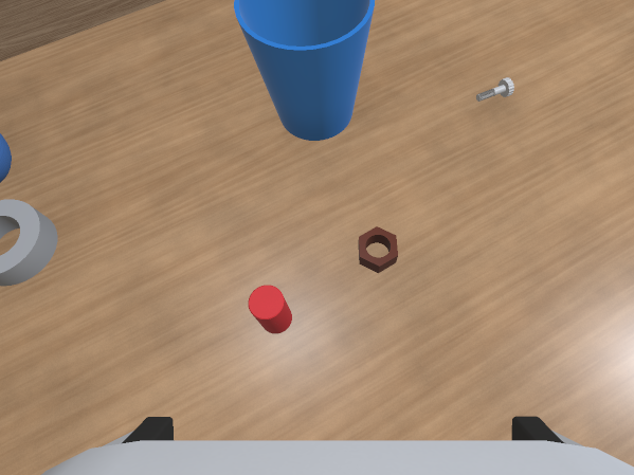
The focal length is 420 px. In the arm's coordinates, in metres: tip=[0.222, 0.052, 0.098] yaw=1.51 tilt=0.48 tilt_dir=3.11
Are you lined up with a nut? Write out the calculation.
Nut: pixel (383, 240)
Going straight down, the gripper lands at: (345, 430)
Error right in the picture ≈ 0.028 m
Error up in the picture ≈ 0.122 m
Picture right, in the arm's axes = (cos(yaw), sin(yaw)) = (cos(1.51), sin(1.51)) = (0.061, 0.998)
Picture up, in the arm's axes = (-sin(yaw), cos(yaw)) = (-0.998, 0.061)
Move = error right × picture right + error up × picture up = 0.028 × (0.061, 0.998) + 0.122 × (-0.998, 0.061) = (-0.120, 0.035) m
Goal = tip + move = (0.222, 0.052) + (-0.120, 0.035) = (0.102, 0.087) m
Length of the move = √((-0.120)² + 0.035²) = 0.125 m
Lined up (within 0.02 m)? 0.125 ≥ 0.02, so no
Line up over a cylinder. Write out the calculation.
Cylinder: pixel (270, 309)
Going straight down, the gripper lands at: (345, 430)
Error right in the picture ≈ -0.042 m
Error up in the picture ≈ 0.065 m
Picture right, in the arm's axes = (cos(yaw), sin(yaw)) = (cos(1.51), sin(1.51)) = (0.061, 0.998)
Picture up, in the arm's axes = (-sin(yaw), cos(yaw)) = (-0.998, 0.061)
Move = error right × picture right + error up × picture up = -0.042 × (0.061, 0.998) + 0.065 × (-0.998, 0.061) = (-0.067, -0.038) m
Goal = tip + move = (0.222, 0.052) + (-0.067, -0.038) = (0.155, 0.014) m
Length of the move = √((-0.067)² + (-0.038)²) = 0.077 m
Lined up already (within 0.02 m)? 0.077 ≥ 0.02, so no
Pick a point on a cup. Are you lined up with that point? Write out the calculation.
Cup: pixel (310, 72)
Going straight down, the gripper lands at: (345, 430)
Error right in the picture ≈ -0.019 m
Error up in the picture ≈ 0.203 m
Picture right, in the arm's axes = (cos(yaw), sin(yaw)) = (cos(1.51), sin(1.51)) = (0.061, 0.998)
Picture up, in the arm's axes = (-sin(yaw), cos(yaw)) = (-0.998, 0.061)
Move = error right × picture right + error up × picture up = -0.019 × (0.061, 0.998) + 0.203 × (-0.998, 0.061) = (-0.204, -0.007) m
Goal = tip + move = (0.222, 0.052) + (-0.204, -0.007) = (0.018, 0.045) m
Length of the move = √((-0.204)² + (-0.007)²) = 0.204 m
Lined up (within 0.02 m)? 0.204 ≥ 0.02, so no
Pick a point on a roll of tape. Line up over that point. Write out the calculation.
Roll of tape: pixel (29, 244)
Going straight down, the gripper lands at: (345, 430)
Error right in the picture ≈ -0.212 m
Error up in the picture ≈ 0.116 m
Picture right, in the arm's axes = (cos(yaw), sin(yaw)) = (cos(1.51), sin(1.51)) = (0.061, 0.998)
Picture up, in the arm's axes = (-sin(yaw), cos(yaw)) = (-0.998, 0.061)
Move = error right × picture right + error up × picture up = -0.212 × (0.061, 0.998) + 0.116 × (-0.998, 0.061) = (-0.129, -0.204) m
Goal = tip + move = (0.222, 0.052) + (-0.129, -0.204) = (0.093, -0.152) m
Length of the move = √((-0.129)² + (-0.204)²) = 0.241 m
Lined up already (within 0.02 m)? 0.241 ≥ 0.02, so no
